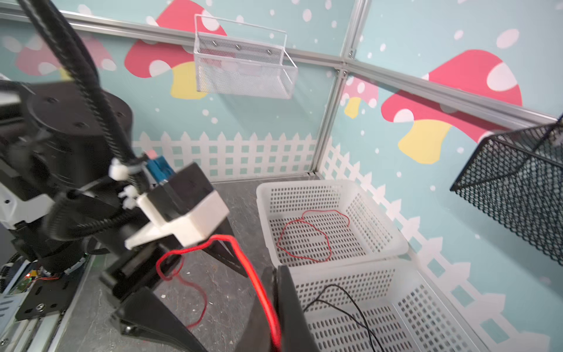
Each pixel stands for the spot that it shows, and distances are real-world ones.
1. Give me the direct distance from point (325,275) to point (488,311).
About 12.8 inches, straight-line.
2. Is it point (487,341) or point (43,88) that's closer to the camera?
Point (43,88) is closer.
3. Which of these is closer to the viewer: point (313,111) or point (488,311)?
Point (488,311) is closer to the camera.
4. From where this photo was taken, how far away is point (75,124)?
That's 5.7 inches.
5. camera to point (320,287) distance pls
Its depth is about 16.0 inches.
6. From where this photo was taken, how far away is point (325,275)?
Close to 15.7 inches.
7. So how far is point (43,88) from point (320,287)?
Around 18.3 inches.
